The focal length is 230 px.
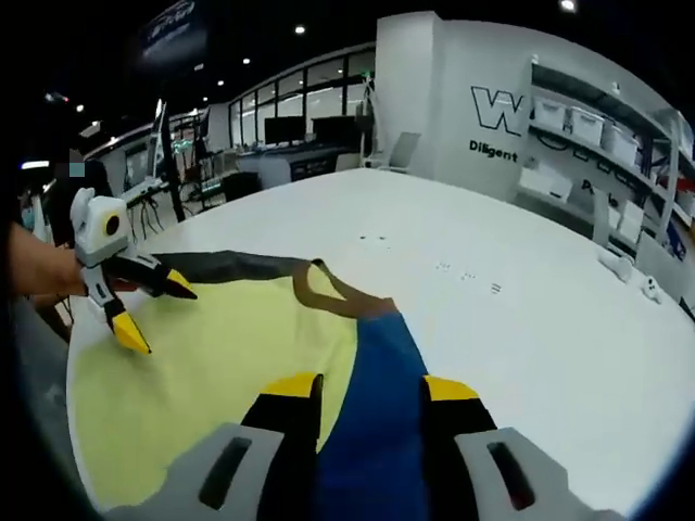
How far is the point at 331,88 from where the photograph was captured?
2.97 m

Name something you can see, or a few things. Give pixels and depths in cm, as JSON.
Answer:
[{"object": "blue sleeve", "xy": [375, 358], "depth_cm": 19.0}, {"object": "dark sleeve", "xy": [218, 266], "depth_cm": 30.3}, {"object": "collar", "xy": [337, 300], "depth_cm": 24.9}]

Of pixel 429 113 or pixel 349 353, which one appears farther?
pixel 429 113

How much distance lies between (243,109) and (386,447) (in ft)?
23.41

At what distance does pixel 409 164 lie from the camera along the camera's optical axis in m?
1.82

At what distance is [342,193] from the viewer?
0.62 m

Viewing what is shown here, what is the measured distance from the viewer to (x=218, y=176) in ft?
12.05

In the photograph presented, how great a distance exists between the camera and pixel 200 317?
0.22 metres

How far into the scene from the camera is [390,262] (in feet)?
1.08

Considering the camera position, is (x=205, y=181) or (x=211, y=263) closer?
(x=211, y=263)

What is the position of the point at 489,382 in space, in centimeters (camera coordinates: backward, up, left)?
(-16.8, -10.0, -11.7)

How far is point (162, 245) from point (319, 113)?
13.350 ft

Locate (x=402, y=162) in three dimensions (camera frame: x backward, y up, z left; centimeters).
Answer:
(-190.9, 100.1, -38.8)

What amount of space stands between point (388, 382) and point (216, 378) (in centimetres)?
15.2

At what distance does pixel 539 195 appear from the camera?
4.179ft

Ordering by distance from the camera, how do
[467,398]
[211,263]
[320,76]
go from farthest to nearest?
[320,76]
[211,263]
[467,398]

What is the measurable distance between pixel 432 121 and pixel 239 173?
2205mm

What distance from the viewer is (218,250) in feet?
1.16
